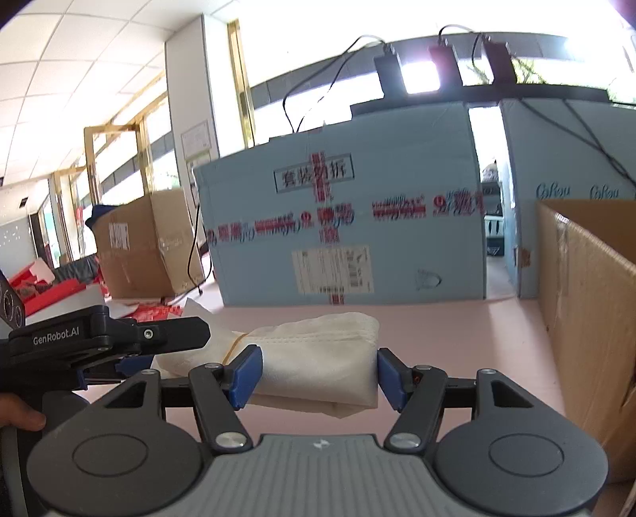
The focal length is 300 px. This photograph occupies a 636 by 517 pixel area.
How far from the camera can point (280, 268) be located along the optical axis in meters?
0.500

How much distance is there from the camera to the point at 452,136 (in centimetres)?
32.9

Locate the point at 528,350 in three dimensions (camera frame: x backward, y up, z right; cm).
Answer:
(-25.2, -7.1, 22.1)

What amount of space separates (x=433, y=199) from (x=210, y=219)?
387 mm

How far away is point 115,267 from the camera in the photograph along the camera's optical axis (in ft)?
2.592

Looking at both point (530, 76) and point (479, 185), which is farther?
point (530, 76)

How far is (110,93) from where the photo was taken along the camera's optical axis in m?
2.171

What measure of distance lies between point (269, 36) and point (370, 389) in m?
3.554

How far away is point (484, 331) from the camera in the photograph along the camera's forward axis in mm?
311

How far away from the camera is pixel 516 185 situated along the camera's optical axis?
0.314 metres

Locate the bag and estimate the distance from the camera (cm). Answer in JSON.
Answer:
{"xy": [318, 358], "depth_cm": 13.6}

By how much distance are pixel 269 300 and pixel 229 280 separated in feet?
0.301

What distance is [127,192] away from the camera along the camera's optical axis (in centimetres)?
326.9

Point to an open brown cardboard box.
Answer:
(588,310)

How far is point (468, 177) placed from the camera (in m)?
0.339

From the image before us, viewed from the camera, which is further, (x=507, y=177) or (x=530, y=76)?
(x=530, y=76)

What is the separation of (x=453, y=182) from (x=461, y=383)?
0.339m

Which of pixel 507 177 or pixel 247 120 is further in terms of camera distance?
pixel 247 120

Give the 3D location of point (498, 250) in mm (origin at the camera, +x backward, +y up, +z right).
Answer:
(-527, 66, 366)
